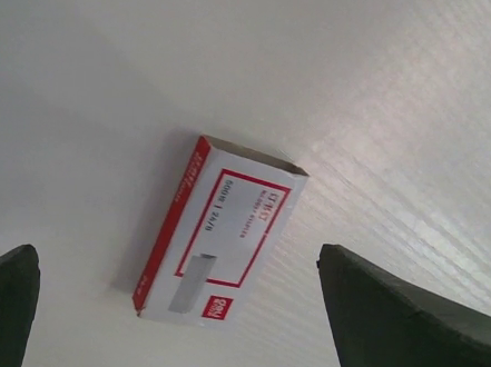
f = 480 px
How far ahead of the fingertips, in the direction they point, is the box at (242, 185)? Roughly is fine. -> About 1 in, forward only.
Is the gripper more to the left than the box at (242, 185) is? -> yes
